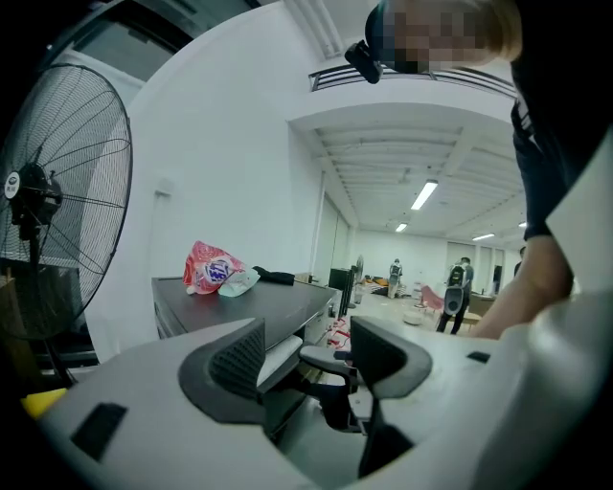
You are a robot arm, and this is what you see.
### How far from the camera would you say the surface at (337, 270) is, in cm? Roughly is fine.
Approximately 289 centimeters.

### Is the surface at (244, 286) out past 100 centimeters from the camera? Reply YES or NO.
NO.

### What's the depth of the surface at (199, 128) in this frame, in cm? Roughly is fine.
Approximately 61 centimeters.

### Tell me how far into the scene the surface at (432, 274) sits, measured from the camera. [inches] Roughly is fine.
Approximately 157 inches.

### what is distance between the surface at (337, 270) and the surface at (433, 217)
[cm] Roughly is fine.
Approximately 354 centimeters.

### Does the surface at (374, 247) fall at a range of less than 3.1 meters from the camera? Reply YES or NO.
NO.

